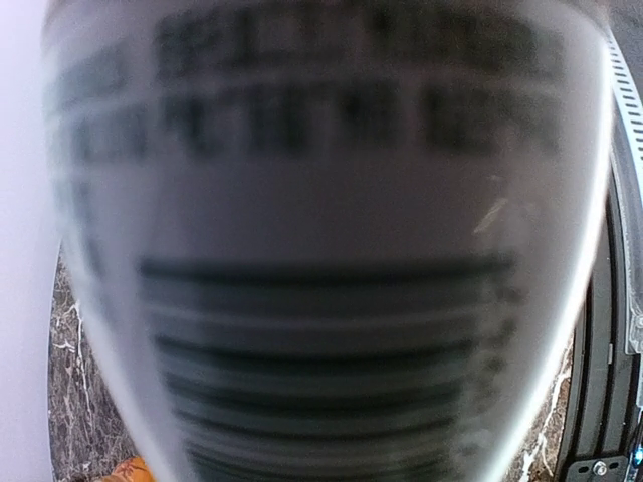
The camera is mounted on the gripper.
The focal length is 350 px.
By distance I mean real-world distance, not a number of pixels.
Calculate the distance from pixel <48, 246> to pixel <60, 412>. 28.4cm.
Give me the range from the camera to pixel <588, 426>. 20.8cm.
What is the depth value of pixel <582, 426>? 21.1cm.
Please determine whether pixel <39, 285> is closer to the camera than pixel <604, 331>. No.
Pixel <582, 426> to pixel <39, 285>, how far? 75.8cm.
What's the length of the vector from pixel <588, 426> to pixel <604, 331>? 8.7cm.
